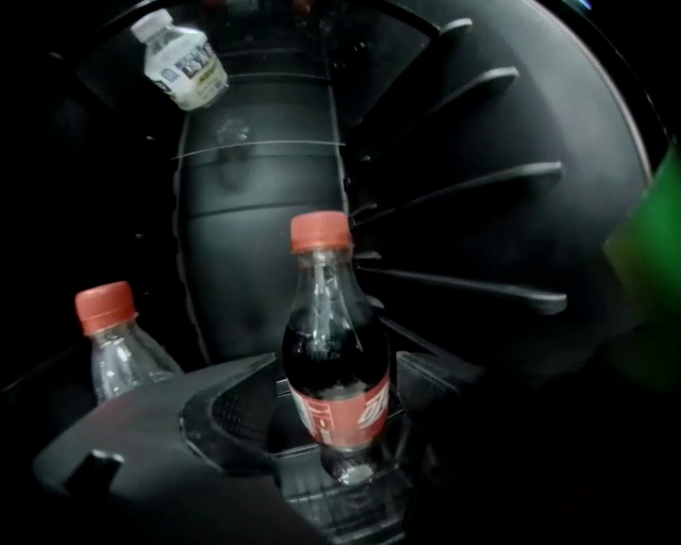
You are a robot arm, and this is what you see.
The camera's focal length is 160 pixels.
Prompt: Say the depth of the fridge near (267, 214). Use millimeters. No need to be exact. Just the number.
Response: 241

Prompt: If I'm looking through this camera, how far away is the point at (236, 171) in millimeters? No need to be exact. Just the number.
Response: 217

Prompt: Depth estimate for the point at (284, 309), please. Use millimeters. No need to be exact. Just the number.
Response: 263

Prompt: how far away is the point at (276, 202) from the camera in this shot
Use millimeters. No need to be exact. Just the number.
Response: 244

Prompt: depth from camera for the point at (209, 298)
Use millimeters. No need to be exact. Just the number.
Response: 220

